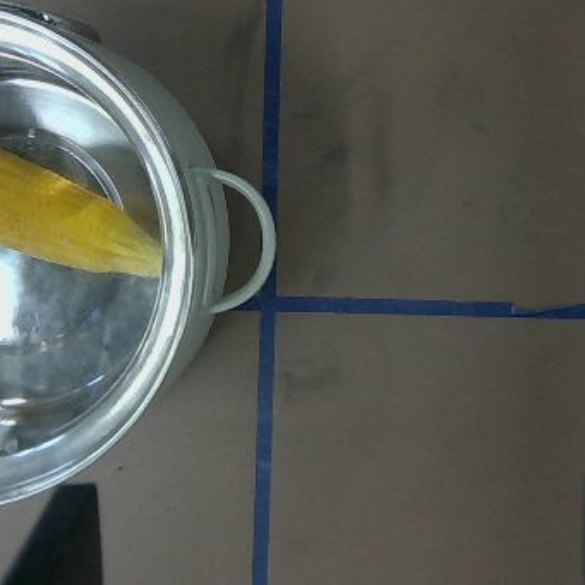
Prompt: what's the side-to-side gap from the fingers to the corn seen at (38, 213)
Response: Left 5.4 inches.

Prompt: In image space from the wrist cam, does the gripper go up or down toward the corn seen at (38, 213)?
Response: Up.

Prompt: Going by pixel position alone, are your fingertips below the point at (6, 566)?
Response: No.

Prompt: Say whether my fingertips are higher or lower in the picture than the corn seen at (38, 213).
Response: Lower.

